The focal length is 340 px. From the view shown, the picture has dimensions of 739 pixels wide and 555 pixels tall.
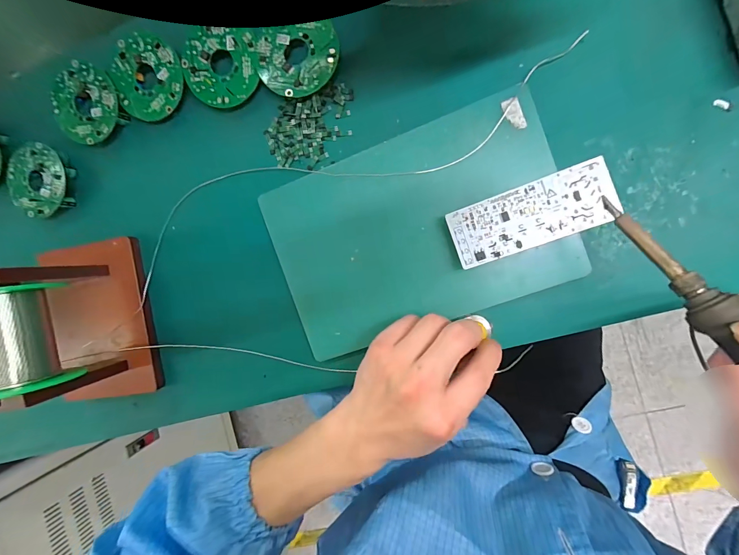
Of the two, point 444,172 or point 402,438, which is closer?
point 402,438

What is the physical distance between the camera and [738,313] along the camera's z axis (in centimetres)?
15.3

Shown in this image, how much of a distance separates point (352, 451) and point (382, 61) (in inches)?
11.34

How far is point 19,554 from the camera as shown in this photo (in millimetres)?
512

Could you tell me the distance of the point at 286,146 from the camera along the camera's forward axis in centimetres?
27.7

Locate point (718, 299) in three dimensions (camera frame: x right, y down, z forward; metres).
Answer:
(0.164, 0.010, 0.159)

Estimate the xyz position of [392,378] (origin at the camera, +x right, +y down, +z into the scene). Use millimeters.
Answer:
(14, 64, 213)

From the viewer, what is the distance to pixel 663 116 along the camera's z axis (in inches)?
9.18

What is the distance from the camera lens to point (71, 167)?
306mm

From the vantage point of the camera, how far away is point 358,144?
0.883 ft

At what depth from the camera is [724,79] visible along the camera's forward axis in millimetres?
226

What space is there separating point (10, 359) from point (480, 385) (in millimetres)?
324

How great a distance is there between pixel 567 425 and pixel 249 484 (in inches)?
13.94

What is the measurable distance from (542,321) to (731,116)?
0.182 meters

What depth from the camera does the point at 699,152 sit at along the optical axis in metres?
0.231

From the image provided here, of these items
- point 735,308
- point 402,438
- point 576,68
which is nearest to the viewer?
point 735,308

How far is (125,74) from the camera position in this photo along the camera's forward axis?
0.279 m

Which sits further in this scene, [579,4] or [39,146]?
[39,146]

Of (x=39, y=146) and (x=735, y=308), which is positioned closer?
(x=735, y=308)

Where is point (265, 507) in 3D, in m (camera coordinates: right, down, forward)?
(-0.074, 0.162, 0.238)

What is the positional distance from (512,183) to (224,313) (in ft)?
0.894

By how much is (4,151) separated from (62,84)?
9.7 cm

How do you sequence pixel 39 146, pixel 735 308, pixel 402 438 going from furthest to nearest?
pixel 39 146, pixel 402 438, pixel 735 308
